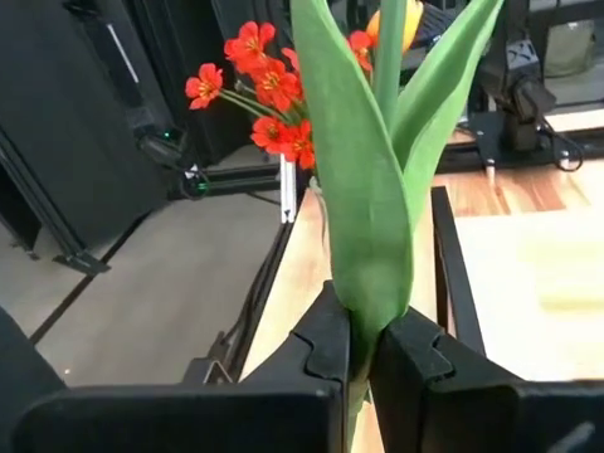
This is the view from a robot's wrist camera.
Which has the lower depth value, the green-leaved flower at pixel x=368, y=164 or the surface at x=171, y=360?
the green-leaved flower at pixel x=368, y=164
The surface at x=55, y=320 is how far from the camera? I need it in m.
1.885 meters
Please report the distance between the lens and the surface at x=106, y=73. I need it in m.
0.685 meters
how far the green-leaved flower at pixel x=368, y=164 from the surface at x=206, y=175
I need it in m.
0.747 meters
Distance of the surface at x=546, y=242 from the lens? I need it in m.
0.277 meters
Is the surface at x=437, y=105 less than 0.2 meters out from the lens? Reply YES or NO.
YES
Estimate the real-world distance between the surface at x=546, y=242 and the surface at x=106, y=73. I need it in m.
0.695 meters
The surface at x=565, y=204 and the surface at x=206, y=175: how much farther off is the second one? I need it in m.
0.273 meters
